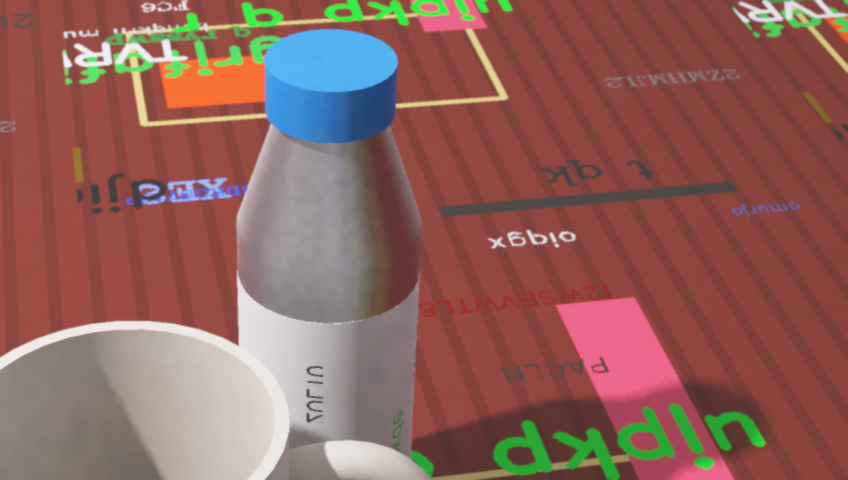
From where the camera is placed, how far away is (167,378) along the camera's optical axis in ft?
1.270

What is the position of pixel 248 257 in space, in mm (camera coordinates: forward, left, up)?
(395, 41, -4)

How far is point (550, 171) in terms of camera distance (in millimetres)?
617

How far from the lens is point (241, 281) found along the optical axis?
0.404 metres

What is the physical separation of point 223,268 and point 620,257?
13.4 centimetres

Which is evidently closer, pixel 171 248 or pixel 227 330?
pixel 227 330

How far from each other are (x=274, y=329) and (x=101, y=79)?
290mm

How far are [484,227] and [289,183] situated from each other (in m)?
0.209

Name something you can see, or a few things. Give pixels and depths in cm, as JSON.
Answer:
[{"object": "bottle", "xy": [332, 243], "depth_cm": 38.4}]

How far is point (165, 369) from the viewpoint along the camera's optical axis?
38.6cm

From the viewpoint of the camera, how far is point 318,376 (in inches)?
15.85

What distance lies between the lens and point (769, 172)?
2.044ft

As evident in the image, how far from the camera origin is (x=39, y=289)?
544 mm

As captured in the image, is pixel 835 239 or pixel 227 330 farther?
pixel 835 239

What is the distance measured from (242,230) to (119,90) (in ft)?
0.900

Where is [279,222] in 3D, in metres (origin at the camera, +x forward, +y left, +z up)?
(0.386, 0.033, 0.004)

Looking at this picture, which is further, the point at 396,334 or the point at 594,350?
the point at 594,350

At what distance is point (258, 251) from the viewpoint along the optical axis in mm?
391
